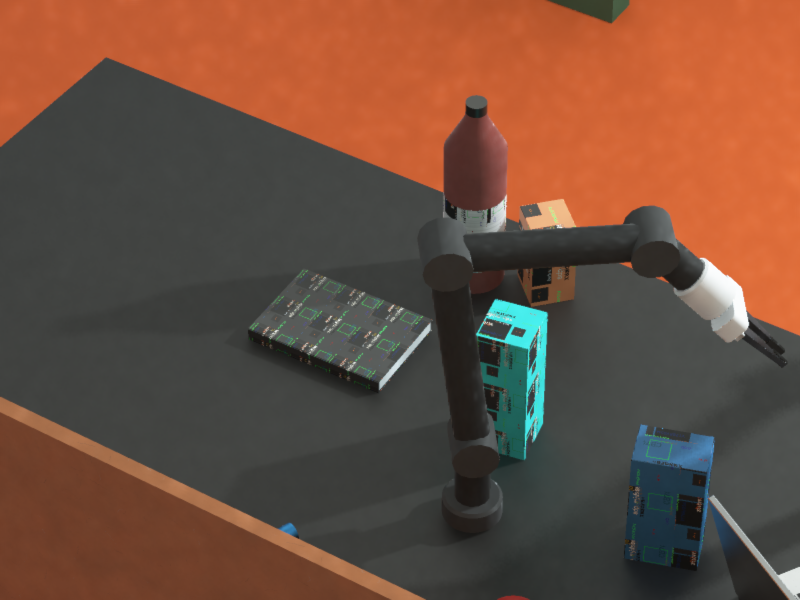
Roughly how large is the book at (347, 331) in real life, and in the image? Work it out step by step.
True size: about 21.5 cm
Endpoints: (273, 301), (408, 357)
Size in the image = sqrt((408 - 273)^2 + (357 - 301)^2) = 146 px
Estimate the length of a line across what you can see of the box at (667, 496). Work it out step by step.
True size: about 9.7 cm
Endpoints: (629, 493), (707, 501)
Size in the image = sqrt((707 - 629)^2 + (501 - 493)^2) = 78 px
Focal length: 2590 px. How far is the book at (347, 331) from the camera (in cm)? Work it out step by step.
Distance = focal length * true size / size in the image = 2590 * 21.5 / 146 = 381.4 cm
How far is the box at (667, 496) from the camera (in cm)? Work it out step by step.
Distance = focal length * true size / size in the image = 2590 * 9.7 / 78 = 322.1 cm
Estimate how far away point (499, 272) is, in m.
3.67
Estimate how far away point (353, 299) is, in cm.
363.9
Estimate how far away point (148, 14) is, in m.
5.71
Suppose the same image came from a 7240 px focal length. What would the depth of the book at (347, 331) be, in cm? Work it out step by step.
Distance = focal length * true size / size in the image = 7240 * 21.5 / 146 = 1066.2 cm
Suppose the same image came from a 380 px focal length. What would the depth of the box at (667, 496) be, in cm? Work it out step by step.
Distance = focal length * true size / size in the image = 380 * 9.7 / 78 = 47.3 cm
